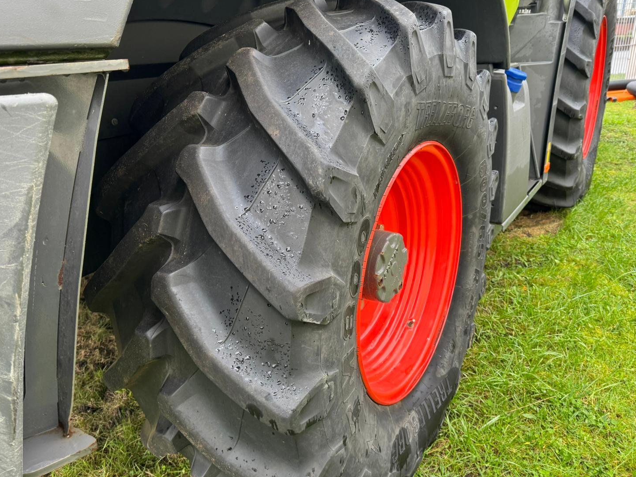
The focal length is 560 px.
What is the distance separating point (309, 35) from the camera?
41.1 inches

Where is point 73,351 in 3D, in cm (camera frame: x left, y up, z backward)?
(38, -17, -88)

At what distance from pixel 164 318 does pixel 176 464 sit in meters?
0.77

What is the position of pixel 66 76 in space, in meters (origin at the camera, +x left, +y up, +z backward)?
(0.31, 0.20, -0.70)

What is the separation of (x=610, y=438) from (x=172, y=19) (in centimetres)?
173

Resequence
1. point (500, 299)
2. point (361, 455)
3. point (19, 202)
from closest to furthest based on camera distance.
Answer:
1. point (19, 202)
2. point (361, 455)
3. point (500, 299)

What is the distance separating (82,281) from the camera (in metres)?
2.01

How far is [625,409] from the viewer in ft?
5.94

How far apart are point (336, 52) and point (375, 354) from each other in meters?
0.97

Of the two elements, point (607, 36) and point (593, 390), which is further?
point (607, 36)

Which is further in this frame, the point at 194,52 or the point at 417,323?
the point at 417,323

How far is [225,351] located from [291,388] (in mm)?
131

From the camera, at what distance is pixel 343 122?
3.27 feet

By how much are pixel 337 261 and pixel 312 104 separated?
0.92 feet

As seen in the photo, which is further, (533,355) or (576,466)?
(533,355)

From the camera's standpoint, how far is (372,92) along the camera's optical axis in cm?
103

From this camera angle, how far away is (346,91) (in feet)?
3.34

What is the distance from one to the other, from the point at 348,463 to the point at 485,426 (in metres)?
0.73

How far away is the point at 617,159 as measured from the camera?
423 cm

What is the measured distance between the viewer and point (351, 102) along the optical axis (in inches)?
40.1

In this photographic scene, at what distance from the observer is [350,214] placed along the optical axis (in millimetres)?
1001

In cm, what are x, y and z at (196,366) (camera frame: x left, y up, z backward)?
(21, -23, -100)

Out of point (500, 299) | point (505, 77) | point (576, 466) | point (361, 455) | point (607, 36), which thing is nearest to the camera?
point (361, 455)
